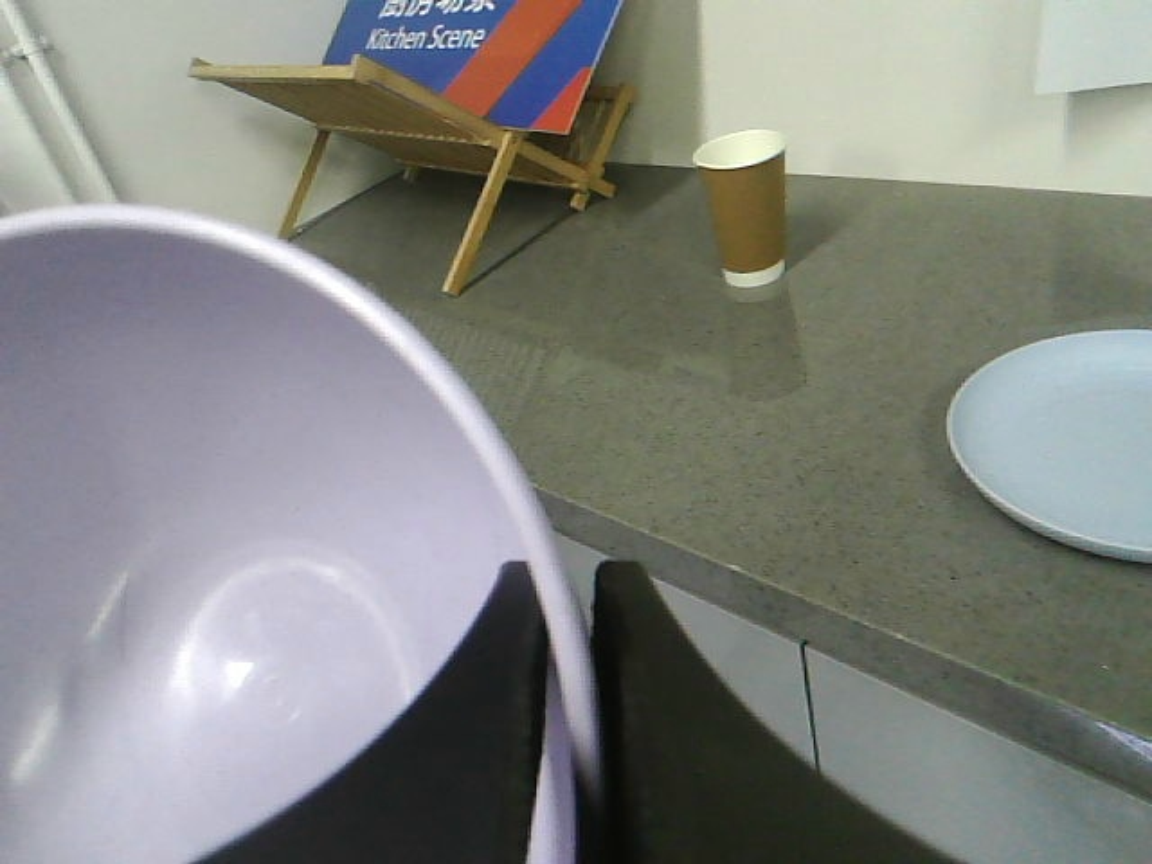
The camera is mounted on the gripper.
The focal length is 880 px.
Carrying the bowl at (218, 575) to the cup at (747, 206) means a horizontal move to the right in the frame.
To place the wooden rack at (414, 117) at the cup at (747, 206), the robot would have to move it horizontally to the right in the image.
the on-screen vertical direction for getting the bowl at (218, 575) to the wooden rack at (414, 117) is up
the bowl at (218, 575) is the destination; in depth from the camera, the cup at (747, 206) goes closer
